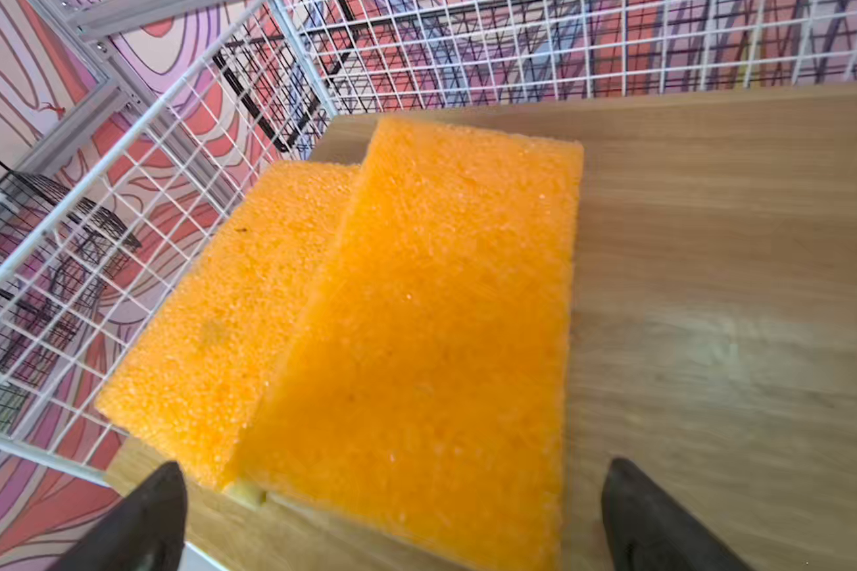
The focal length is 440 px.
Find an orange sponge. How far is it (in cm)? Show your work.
Pixel: (406, 429)
Edges: (390, 533), (545, 140)
Size in pixels = sqrt((545 - 390)**2 + (533 - 140)**2) = 422 px
Actual size ~ 11.1 cm
Depth = focal length * actual size / size in pixels = 440 * 11.1 / 422 = 11.6 cm
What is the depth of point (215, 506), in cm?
13.5
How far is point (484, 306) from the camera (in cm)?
11.9
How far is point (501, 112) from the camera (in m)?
0.20
